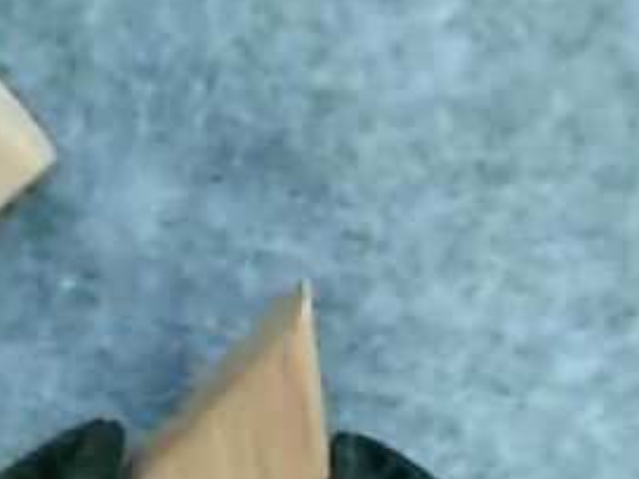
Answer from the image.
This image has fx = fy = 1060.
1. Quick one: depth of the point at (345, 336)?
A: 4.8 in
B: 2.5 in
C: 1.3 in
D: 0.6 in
A: 4.8 in
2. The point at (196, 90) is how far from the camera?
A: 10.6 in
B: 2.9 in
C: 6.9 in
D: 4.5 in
D: 4.5 in
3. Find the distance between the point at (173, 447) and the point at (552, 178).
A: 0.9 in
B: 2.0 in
B: 2.0 in
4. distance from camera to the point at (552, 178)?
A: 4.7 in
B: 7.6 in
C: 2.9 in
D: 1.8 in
A: 4.7 in
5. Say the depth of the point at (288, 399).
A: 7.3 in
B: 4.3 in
B: 4.3 in
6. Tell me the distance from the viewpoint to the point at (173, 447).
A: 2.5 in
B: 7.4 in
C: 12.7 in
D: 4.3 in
D: 4.3 in
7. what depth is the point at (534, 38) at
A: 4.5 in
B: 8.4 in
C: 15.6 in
A: 4.5 in
